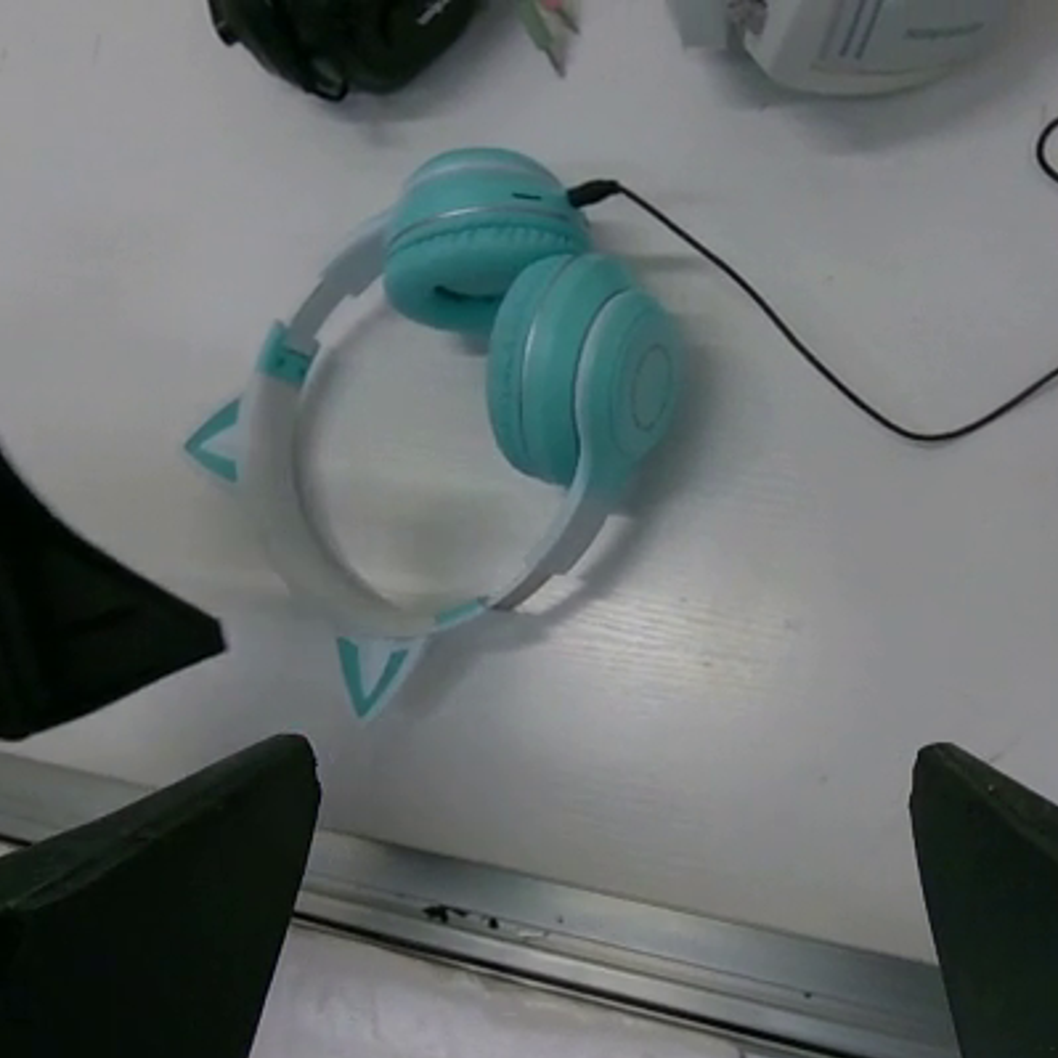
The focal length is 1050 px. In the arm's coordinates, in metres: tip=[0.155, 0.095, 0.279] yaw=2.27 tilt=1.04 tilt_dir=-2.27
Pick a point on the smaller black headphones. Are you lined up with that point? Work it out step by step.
Smaller black headphones: pixel (327, 46)
Going straight down, the gripper lands at: (836, 774)
Offset right in the image ≈ -0.209 m
Offset up in the image ≈ 0.317 m
Image right, in the arm's axes = (cos(yaw), sin(yaw)) = (cos(2.27), sin(2.27)) = (-0.644, 0.765)
Image up, in the arm's axes = (-sin(yaw), cos(yaw)) = (-0.765, -0.644)
Move = offset right × image right + offset up × image up = -0.209 × (-0.644, 0.765) + 0.317 × (-0.765, -0.644) = (-0.108, -0.364) m
Goal = tip + move = (0.155, 0.095) + (-0.108, -0.364) = (0.047, -0.269) m
Length of the move = √((-0.108)² + (-0.364)²) = 0.380 m
Lined up (within 0.02 m)? 0.380 ≥ 0.02, so no
